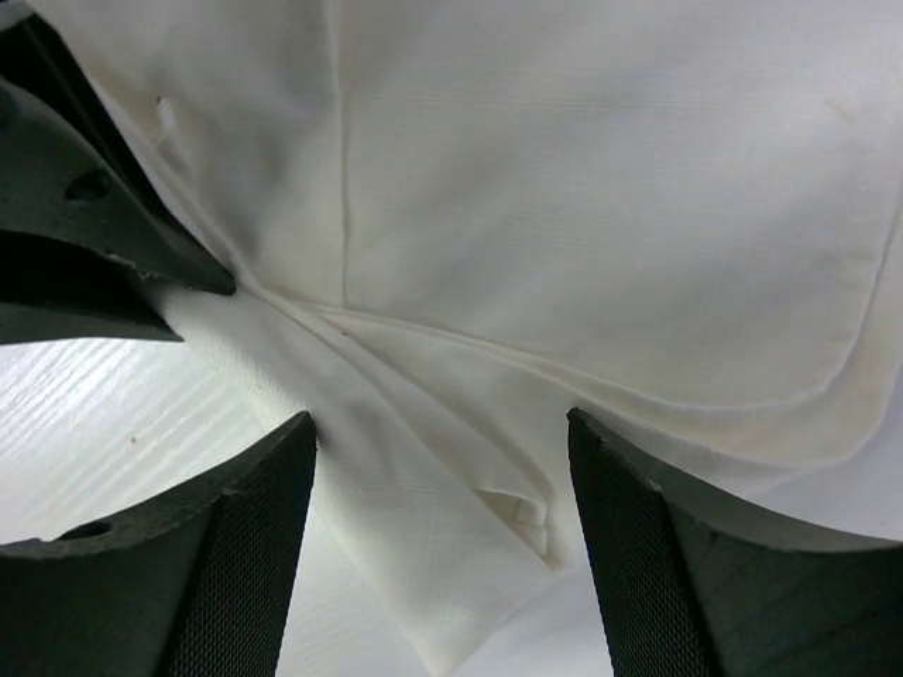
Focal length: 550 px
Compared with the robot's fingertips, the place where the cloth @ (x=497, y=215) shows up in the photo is higher.
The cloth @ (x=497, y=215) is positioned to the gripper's right.
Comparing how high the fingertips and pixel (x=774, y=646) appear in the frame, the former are higher.
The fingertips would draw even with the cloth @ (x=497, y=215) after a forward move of 46 millimetres.
